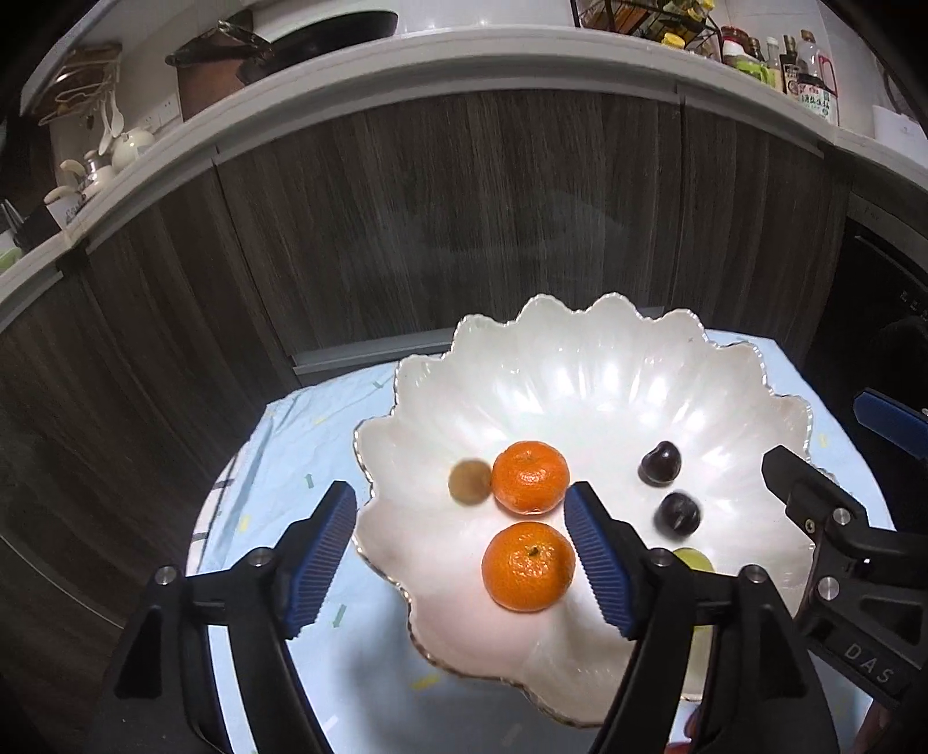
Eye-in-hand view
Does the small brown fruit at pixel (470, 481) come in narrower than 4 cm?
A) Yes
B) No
A) Yes
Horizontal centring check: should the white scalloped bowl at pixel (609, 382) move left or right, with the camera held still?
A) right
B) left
B) left
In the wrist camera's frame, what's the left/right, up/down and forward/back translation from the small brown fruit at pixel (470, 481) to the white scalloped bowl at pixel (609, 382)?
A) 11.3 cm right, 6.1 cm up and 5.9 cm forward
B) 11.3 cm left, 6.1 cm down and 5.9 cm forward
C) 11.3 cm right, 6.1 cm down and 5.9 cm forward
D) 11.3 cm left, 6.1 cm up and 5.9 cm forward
A) 11.3 cm right, 6.1 cm up and 5.9 cm forward
